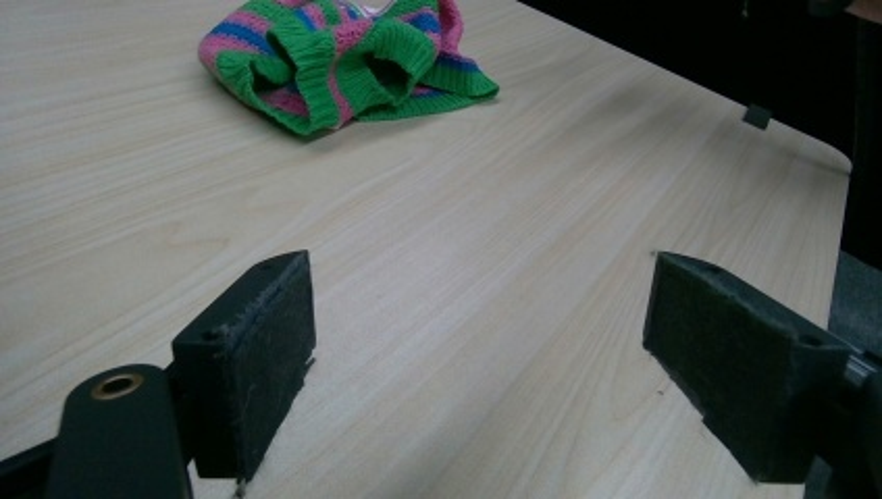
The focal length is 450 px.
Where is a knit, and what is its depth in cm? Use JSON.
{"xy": [325, 63], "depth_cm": 24.9}
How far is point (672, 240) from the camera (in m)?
0.261
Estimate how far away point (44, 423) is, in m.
0.136
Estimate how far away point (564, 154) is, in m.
0.304
